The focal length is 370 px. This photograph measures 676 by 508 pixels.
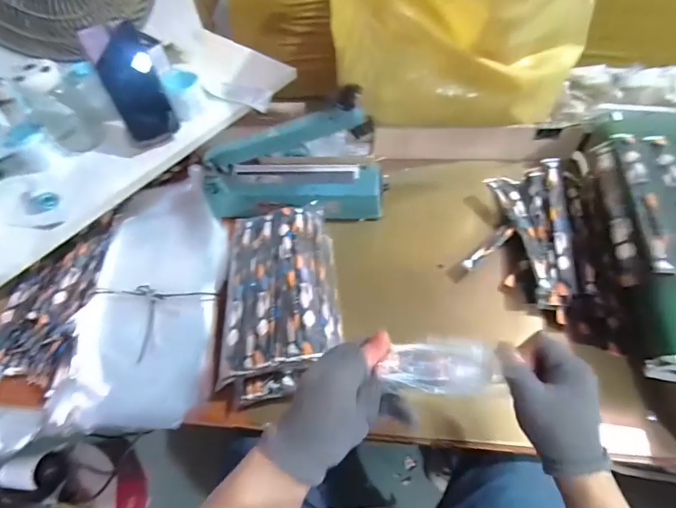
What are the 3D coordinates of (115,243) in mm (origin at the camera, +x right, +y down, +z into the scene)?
(-368, -17, 619)

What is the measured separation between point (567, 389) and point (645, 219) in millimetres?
294

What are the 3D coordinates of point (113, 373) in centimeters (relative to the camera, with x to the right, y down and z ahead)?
(-30.8, 16.4, 51.4)

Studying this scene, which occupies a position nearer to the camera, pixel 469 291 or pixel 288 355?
pixel 288 355

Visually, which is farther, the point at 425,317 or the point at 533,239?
the point at 425,317

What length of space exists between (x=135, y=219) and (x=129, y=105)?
189 millimetres

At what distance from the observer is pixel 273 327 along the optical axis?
1.551ft

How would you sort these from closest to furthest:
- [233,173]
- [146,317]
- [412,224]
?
1. [146,317]
2. [233,173]
3. [412,224]

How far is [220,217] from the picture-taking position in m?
0.643

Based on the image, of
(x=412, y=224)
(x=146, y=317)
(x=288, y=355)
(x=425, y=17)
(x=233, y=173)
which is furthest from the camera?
(x=412, y=224)

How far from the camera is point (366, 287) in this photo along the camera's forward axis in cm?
66.0

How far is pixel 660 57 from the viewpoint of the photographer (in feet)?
3.562

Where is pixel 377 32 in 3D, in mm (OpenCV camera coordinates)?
(57, -322, 544)

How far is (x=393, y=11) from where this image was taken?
1.641 feet

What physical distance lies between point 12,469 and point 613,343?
1.057m

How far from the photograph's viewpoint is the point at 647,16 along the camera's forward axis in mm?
1055

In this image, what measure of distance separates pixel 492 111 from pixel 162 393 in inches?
26.12

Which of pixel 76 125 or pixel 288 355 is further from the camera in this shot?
pixel 76 125

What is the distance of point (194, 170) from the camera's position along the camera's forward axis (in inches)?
25.99

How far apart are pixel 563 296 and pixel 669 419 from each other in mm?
177

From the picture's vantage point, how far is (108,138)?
25.74 inches

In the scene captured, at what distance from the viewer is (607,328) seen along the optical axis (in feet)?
1.665

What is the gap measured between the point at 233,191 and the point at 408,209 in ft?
1.387
